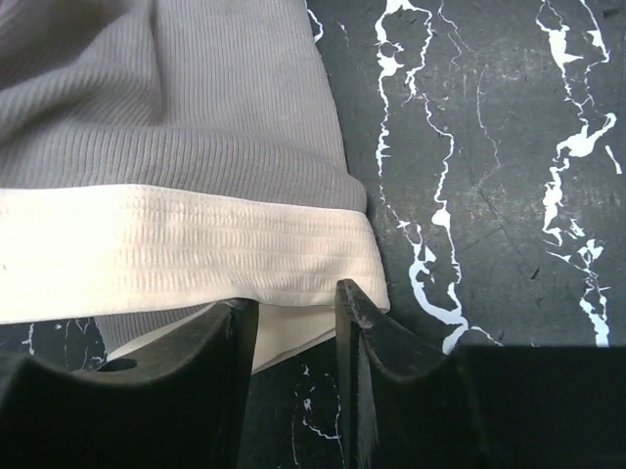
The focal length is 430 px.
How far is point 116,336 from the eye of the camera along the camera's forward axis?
0.178 metres

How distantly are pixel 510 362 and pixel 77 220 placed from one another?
135mm

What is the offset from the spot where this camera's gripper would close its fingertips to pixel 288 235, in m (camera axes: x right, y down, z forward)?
(-0.002, -0.019, 0.005)

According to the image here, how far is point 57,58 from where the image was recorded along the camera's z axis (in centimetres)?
15.5

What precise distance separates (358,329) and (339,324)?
38 millimetres

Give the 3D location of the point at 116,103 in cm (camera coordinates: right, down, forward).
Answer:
(-7.2, -4.8, 15.6)

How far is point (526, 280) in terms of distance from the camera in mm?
156

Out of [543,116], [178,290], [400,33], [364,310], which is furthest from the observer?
[400,33]

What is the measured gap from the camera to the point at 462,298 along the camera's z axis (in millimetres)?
162

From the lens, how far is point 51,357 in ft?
0.706

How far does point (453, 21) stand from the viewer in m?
0.175

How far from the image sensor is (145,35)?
0.177 m

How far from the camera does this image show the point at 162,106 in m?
0.173

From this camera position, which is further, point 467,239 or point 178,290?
point 467,239

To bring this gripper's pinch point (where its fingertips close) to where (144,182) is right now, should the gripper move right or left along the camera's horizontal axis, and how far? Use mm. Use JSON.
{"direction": "left", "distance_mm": 49}

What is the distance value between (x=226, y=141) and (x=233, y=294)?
0.181ft

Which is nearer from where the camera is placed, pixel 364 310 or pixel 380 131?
pixel 364 310

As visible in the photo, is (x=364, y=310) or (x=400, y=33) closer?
(x=364, y=310)

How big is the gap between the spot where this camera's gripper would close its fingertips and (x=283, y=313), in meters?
0.021

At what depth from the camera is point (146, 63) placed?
170 millimetres

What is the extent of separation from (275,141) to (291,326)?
0.074 m

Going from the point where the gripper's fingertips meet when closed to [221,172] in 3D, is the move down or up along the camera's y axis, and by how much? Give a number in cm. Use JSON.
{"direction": "up", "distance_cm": 4.1}

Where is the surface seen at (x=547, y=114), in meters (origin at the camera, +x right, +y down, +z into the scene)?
(0.089, -0.046, 0.160)

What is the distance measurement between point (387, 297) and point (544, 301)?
0.187 feet

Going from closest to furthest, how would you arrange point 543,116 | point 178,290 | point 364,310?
point 364,310
point 178,290
point 543,116

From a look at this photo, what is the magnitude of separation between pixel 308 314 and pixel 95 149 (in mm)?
96

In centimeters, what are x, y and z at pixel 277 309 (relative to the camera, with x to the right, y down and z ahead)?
(-1.4, 2.9, 16.5)
